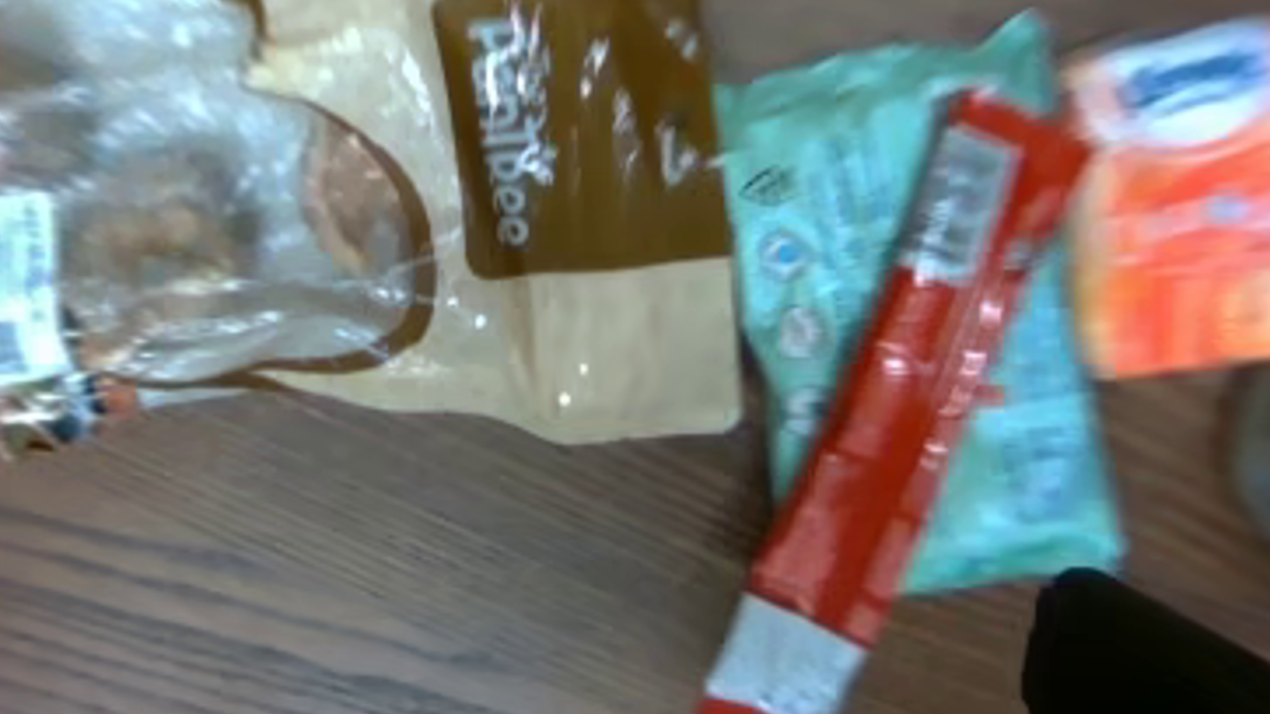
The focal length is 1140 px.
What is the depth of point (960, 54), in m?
0.270
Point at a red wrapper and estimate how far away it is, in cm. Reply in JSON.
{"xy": [1009, 155], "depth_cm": 24.8}
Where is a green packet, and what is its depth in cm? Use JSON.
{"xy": [830, 124], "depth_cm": 26.4}
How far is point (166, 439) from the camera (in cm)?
31.1
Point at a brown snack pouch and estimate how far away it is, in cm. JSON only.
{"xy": [271, 134], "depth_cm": 27.6}
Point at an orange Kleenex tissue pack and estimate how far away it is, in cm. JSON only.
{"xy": [1205, 211], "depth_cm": 24.8}
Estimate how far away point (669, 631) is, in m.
0.299
